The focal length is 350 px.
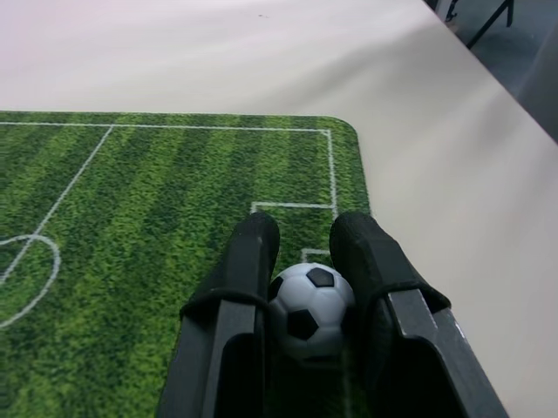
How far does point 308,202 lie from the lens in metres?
0.132

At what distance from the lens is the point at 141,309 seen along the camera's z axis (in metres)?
0.102

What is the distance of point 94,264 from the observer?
115 millimetres

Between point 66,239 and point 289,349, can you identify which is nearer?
point 289,349

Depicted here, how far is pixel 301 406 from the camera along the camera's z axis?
0.268 ft

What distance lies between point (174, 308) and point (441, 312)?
2.89 inches

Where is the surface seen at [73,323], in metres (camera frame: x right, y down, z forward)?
(-0.061, 0.034, 0.101)

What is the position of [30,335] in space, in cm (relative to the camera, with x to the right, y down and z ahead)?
(-7.2, 3.7, 9.9)

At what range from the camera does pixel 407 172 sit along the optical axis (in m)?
0.143

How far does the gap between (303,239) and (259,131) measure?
0.233 feet

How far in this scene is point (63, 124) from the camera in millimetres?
184

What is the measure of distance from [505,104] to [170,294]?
190 millimetres

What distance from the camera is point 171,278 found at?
110 millimetres

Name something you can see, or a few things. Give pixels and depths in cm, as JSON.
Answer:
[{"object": "soccer ball", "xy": [309, 310], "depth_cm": 7.3}]

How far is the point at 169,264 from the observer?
114mm

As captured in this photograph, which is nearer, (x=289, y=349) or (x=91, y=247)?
(x=289, y=349)

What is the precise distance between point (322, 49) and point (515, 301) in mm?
205

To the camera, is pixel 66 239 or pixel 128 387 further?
pixel 66 239
